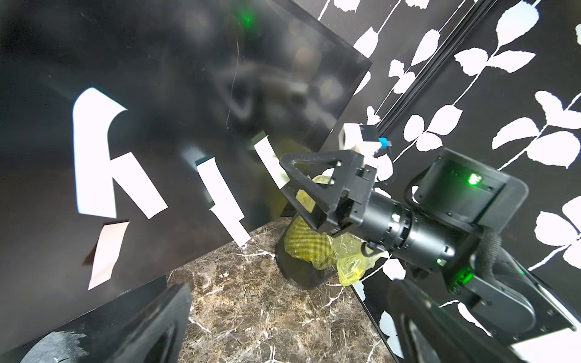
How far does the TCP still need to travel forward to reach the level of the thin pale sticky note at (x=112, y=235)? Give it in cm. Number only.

8.4

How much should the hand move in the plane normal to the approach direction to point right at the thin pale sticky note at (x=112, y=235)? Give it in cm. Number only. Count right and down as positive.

(-16.3, 4.3)

